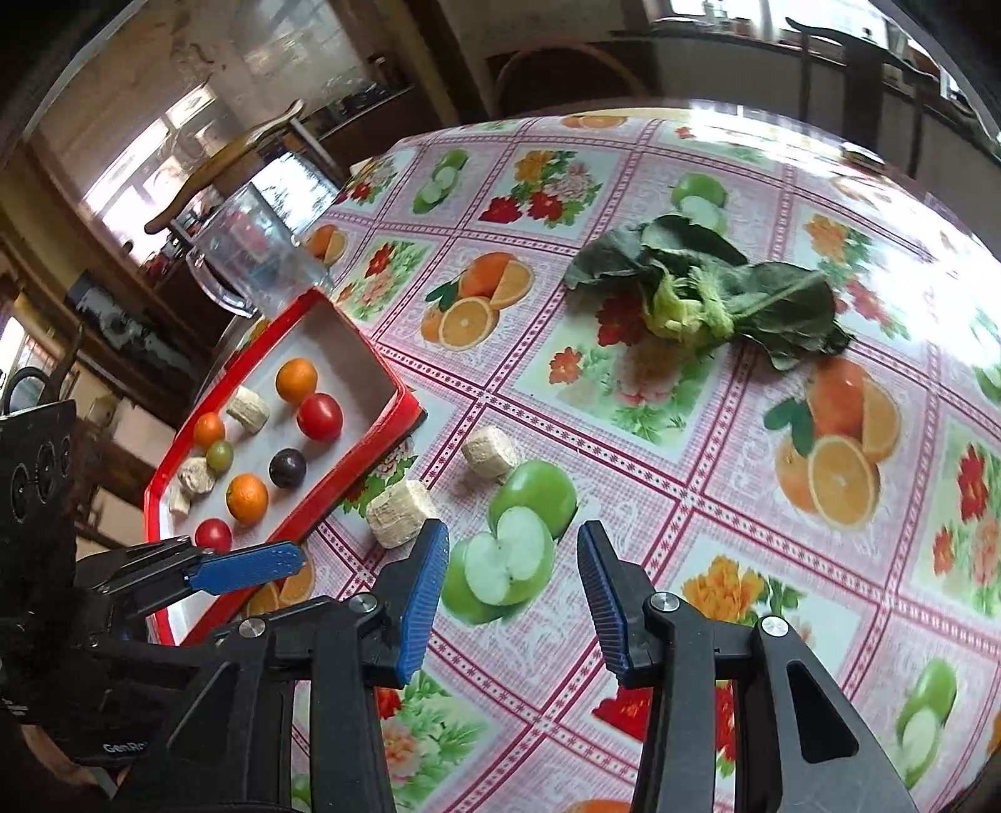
Input: Work out how far the red tray is from the camera's viewpoint. Answer in inches. Round it. Leave out the unit.
Output: 8
Input: In this image, is the orange at (467, 323) narrower than 3 inches? (yes/no)
Output: yes
Input: Could you check which is nearer to the camera, the orange at (467, 323) or the green fruit at (540, 486)?
Output: green fruit
